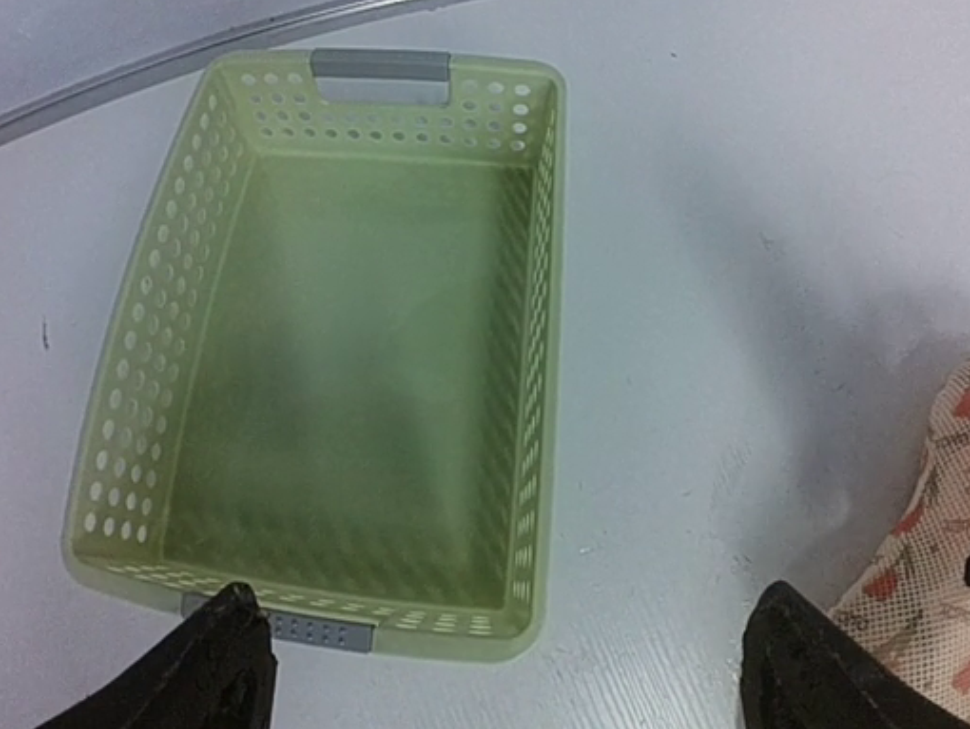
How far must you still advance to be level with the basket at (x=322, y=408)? Counting only the direction the gripper points, the basket at (x=322, y=408) is ahead of the jaw tips by 21.6 cm.
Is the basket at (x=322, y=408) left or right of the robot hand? With respect to the fingers, the basket at (x=322, y=408) is located on the left.
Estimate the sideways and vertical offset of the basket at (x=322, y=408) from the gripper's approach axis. The sideways and vertical offset from the gripper's axis to the basket at (x=322, y=408) is 10.2 cm left and 11.2 cm down.
